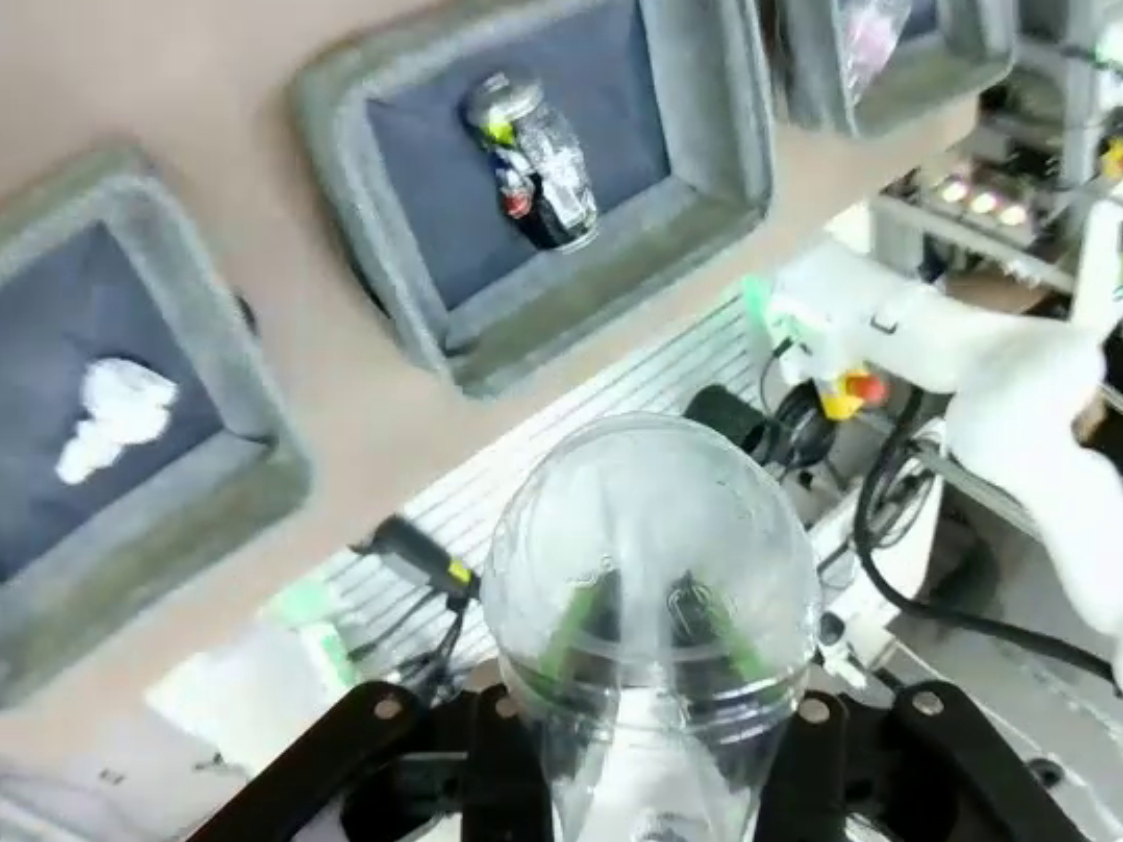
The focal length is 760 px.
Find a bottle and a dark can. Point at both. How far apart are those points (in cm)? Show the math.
Bottle: pixel (880, 3), depth: about 54.4 cm
Dark can: pixel (528, 138), depth: about 43.3 cm
Gap across the image: about 33.6 cm
Depth gap = 54.4 - 43.3 = 11.1 cm
Straight-line distance = sqrt(gap across the image^2 + depth gap^2) = sqrt(33.6^2 + 11.1^2) = 35.4 cm
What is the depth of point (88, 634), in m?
0.37
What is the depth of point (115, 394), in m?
0.36
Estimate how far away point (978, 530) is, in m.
2.89
